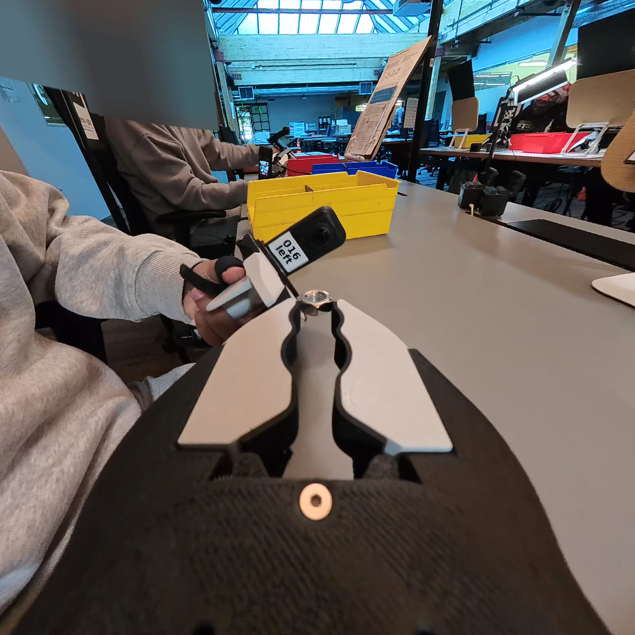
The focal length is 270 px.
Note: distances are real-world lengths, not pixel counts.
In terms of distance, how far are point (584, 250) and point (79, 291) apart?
2.465 feet

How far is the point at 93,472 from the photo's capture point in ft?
0.712

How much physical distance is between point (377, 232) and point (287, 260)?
0.331m

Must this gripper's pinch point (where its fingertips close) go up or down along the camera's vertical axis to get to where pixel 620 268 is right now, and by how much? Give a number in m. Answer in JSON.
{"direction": "up", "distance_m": 0.066}

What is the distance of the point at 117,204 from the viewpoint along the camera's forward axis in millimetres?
769

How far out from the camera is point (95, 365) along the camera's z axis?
0.970ft

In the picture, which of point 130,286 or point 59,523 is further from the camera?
point 130,286

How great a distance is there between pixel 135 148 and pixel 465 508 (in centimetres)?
107.7

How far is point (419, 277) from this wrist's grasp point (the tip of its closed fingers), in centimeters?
31.3

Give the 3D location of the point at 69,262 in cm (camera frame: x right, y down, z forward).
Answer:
(-28.1, -6.3, 30.2)

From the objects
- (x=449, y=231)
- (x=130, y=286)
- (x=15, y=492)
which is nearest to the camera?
(x=15, y=492)

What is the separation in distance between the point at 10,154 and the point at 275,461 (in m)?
4.291

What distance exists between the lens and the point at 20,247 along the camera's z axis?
0.272 m

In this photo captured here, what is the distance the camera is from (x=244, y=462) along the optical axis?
60 mm

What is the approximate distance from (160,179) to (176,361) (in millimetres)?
837

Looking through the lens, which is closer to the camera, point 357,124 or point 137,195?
point 137,195

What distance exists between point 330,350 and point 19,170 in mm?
4206

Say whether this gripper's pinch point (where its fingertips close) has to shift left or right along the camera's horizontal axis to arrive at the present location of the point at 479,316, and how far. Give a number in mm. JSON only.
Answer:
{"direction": "right", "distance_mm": 194}

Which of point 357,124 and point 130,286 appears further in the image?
point 357,124

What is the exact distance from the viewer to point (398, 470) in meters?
0.064

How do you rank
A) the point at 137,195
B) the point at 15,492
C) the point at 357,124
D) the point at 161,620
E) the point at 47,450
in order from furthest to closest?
the point at 357,124 > the point at 137,195 > the point at 47,450 > the point at 15,492 > the point at 161,620

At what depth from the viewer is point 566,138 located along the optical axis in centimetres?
169.0

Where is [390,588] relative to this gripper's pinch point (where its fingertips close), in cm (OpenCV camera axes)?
(1.1, 4.8, -10.5)

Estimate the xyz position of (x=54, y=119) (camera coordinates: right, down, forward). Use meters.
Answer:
(-3.220, -2.419, 3.261)

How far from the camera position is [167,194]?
34.56 inches

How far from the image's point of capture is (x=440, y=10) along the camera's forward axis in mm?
1199

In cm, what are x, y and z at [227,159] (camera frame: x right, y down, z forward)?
(-39.8, -69.8, 118.0)
